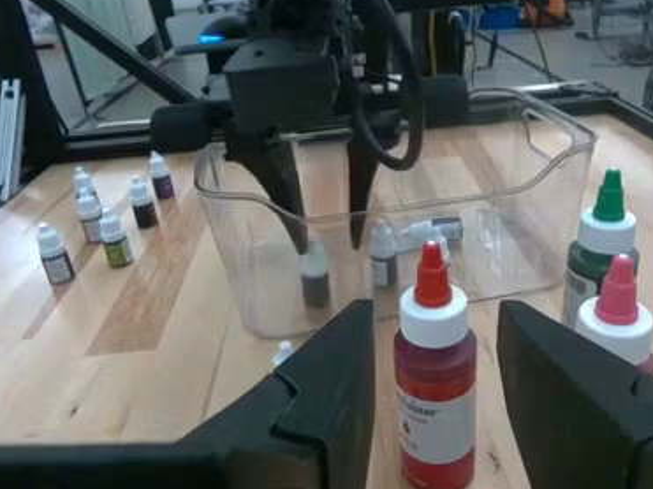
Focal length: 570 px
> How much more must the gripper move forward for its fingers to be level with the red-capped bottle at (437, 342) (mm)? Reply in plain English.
Counting only the direction the gripper points, the red-capped bottle at (437, 342) is ahead of the jaw tips by 94 millimetres.
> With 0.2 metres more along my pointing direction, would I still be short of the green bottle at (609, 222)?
Nope
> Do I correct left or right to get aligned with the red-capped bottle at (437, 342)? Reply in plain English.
In this image, the red-capped bottle at (437, 342) sits on the gripper's right.
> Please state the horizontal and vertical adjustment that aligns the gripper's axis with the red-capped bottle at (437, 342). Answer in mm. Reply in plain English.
To line the gripper up with the red-capped bottle at (437, 342) in its own frame, it should move 11 millimetres to the right and 65 millimetres down.
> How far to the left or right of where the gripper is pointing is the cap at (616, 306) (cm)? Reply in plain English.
The arm's lateral step to align the jaws with the cap at (616, 306) is 7.8 centimetres to the right.
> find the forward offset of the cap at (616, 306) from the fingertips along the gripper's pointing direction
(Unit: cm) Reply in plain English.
The approach-axis offset between the TCP and the cap at (616, 306) is 9.5 centimetres.
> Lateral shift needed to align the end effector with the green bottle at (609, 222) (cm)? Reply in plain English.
To line the gripper up with the green bottle at (609, 222), it needs to move 10.2 centimetres to the right.
